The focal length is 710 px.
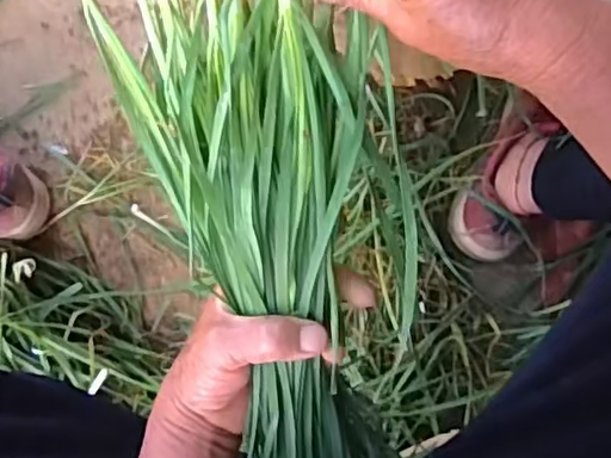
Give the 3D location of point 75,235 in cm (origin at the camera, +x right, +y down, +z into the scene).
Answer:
(-26.1, 0.8, 80.3)

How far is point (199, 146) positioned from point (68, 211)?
47.9cm

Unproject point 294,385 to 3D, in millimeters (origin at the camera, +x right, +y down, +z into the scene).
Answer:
(-7, 90, 408)

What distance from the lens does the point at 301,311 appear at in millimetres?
390

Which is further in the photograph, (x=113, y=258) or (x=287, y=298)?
(x=113, y=258)

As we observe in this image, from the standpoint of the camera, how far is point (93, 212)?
808 mm

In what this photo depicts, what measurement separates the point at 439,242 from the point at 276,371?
0.438 meters

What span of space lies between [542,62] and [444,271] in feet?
1.702

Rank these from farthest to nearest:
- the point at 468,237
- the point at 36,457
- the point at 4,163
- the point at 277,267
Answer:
the point at 468,237
the point at 4,163
the point at 36,457
the point at 277,267

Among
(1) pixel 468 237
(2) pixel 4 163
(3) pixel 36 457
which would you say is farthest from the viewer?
(1) pixel 468 237

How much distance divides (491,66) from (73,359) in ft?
1.819

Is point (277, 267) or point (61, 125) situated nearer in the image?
point (277, 267)

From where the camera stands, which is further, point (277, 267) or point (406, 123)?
point (406, 123)

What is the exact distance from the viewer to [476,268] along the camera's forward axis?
821mm

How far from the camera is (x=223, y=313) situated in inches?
15.96

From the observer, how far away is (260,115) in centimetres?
36.2

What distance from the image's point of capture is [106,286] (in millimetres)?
788

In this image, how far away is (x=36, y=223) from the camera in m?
0.772

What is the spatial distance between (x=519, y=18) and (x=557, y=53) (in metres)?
0.021

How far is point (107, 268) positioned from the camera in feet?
2.638

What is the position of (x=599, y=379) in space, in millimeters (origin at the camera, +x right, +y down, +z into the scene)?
(178, 92, 439)

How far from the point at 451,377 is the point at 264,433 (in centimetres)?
42.2

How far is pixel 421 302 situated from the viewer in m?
0.795
